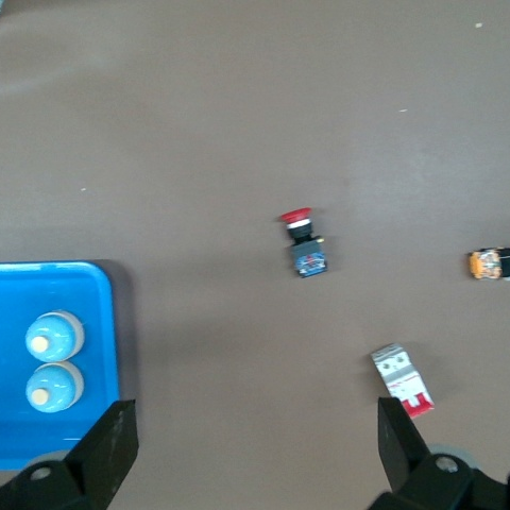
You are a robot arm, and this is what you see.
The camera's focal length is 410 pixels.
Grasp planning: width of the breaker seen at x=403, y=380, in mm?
roughly 37 mm
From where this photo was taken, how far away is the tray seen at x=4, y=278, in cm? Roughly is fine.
It's roughly 53 cm from the lens.
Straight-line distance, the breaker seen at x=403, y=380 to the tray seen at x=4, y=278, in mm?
Best guess: 509 mm.
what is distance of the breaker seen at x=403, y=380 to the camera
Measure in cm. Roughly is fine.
Maybe 45 cm.
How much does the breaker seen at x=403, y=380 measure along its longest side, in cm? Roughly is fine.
I make the breaker seen at x=403, y=380 about 8 cm.
